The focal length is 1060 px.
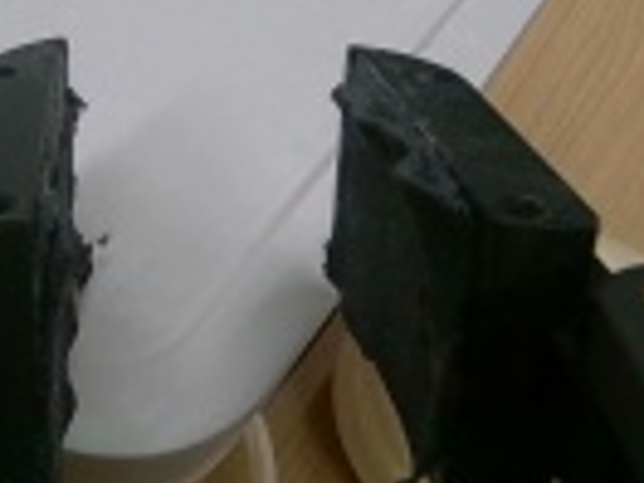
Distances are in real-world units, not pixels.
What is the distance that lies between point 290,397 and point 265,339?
0.211 metres

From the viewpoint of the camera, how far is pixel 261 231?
117 millimetres

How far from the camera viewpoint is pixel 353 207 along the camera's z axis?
0.097 m

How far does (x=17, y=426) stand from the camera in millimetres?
75

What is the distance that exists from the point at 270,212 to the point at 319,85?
2.1 cm

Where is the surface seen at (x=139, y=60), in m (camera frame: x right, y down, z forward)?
(-0.022, -0.022, 0.124)

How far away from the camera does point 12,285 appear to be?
70mm

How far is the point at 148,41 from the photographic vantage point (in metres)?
0.130

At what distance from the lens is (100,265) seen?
10.7 cm

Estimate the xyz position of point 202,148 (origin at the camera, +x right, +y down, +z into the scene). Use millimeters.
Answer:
(-14, -11, 122)

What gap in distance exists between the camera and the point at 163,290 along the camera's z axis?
10.8cm

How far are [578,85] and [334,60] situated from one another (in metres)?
0.341

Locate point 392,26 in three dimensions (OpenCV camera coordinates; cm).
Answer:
(0.9, -2.9, 14.4)

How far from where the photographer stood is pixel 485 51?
147 mm

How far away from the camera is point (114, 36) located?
0.416ft

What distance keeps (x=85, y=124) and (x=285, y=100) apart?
27mm
